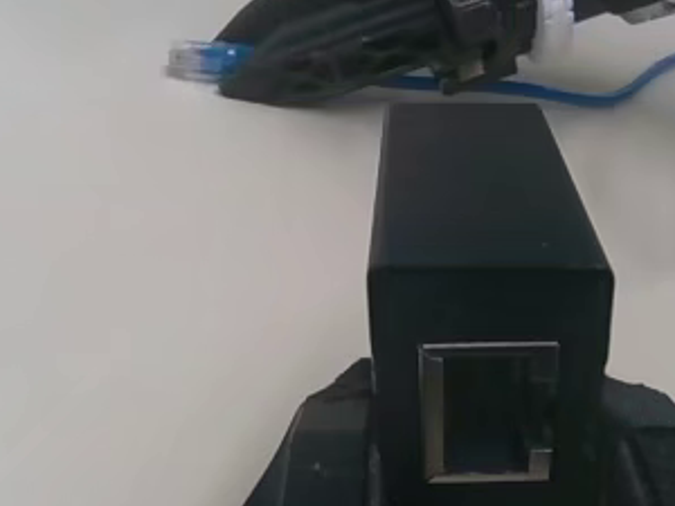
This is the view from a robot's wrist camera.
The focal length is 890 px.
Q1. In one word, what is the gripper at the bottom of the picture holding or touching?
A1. Box

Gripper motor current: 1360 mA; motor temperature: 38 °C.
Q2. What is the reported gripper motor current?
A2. The reported gripper motor current is 1360 mA.

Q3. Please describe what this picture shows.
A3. A black box with a metal-lined port sits between the dark fingers of a gripper at the bottom, while another gripper at the top holds a blue cable with a clear plug, all above a pale surface.

Q4. which is nearer, pixel (545, 268) or pixel (536, 169)
A4. Pixel (545, 268)

Q5. is the camera less than 3 cm away from the box at (480, 320)
(yes/no)
A5. No

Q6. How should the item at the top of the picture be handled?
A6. Grip it gently just behind its clear plug and avoid bending it sharply.

